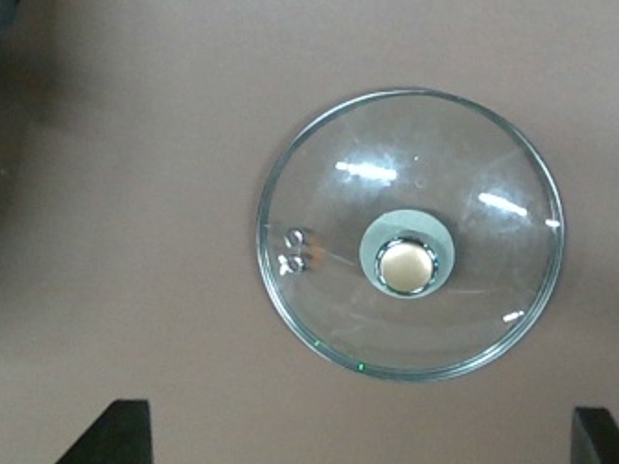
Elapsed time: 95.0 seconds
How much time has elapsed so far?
95.0 seconds

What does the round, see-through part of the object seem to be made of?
It seems to be made of clear glass.

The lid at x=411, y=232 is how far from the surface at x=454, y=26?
6.2 inches

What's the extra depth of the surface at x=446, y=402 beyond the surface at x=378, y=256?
3.3 inches

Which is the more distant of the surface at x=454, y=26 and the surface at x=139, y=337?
The surface at x=139, y=337

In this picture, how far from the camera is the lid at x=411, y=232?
20.5 inches

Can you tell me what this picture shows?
A round, transparent lid with a knob in the middle lies on a plain brownish surface, with dark gripper tips at the bottom edge.

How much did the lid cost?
Can't tell from the photo.

